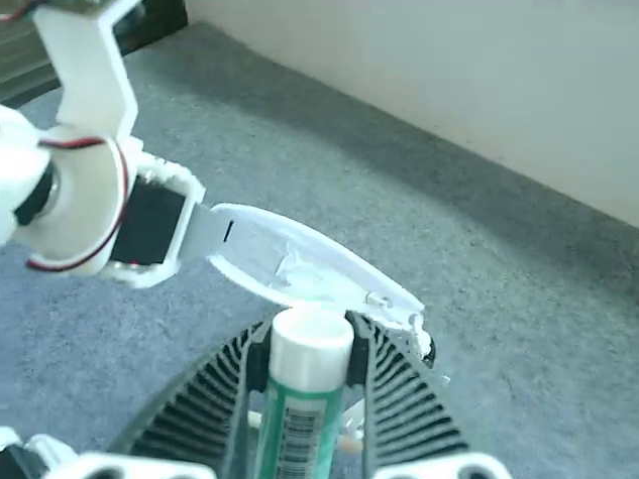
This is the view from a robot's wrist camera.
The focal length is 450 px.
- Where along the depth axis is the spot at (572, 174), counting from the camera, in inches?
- Approximately 20.2 inches.
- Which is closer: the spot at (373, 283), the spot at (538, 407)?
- The spot at (373, 283).
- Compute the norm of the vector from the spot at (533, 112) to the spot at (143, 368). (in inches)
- Approximately 18.5 inches.
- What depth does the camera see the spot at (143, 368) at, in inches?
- Approximately 15.6 inches.
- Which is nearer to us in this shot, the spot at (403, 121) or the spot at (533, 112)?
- The spot at (533, 112).
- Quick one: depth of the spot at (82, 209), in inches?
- Approximately 6.2 inches.
